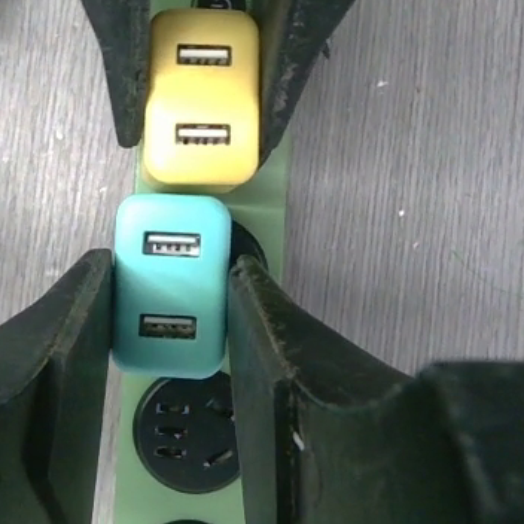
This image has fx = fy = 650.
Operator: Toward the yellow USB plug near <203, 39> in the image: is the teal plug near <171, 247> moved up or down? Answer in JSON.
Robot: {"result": "up"}
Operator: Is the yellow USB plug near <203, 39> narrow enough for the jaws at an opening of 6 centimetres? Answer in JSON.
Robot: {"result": true}
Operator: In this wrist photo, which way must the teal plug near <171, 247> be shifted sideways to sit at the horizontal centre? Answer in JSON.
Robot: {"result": "right"}
